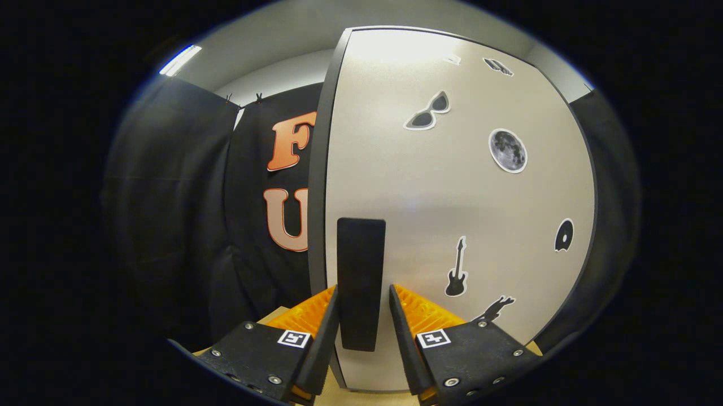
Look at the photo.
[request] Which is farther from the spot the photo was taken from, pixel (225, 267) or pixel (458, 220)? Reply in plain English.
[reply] When pixel (225, 267) and pixel (458, 220) are compared by camera distance, the farther is pixel (225, 267).
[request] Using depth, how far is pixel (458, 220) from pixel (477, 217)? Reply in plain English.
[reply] The real-world distance between pixel (458, 220) and pixel (477, 217) is approximately 0.7 inches.
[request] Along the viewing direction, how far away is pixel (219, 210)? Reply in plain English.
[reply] The scene depth at pixel (219, 210) is 28.1 inches.
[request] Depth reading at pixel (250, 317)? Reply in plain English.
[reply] Pixel (250, 317) appears at a camera distance of 26.7 inches.
